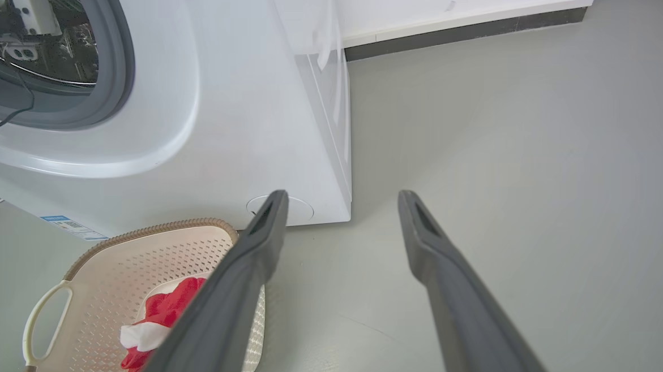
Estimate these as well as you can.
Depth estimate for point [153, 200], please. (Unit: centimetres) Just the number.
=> 46.8
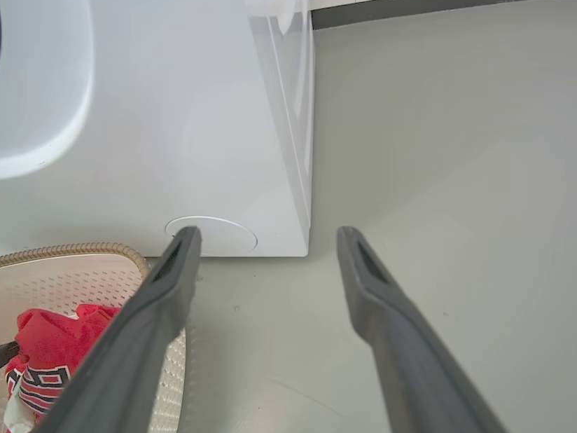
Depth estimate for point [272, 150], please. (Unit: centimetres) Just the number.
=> 28.6
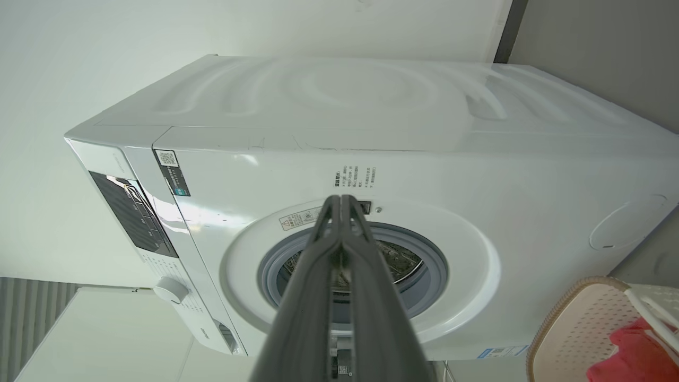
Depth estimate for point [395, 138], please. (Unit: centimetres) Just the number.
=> 31.3
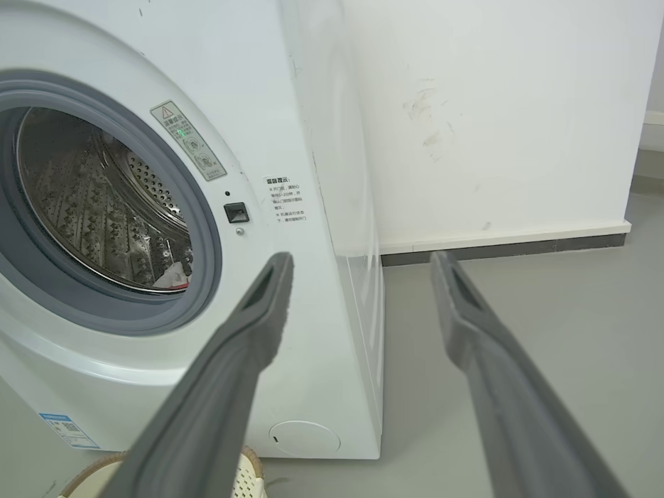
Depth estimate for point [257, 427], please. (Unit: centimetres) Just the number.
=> 56.7
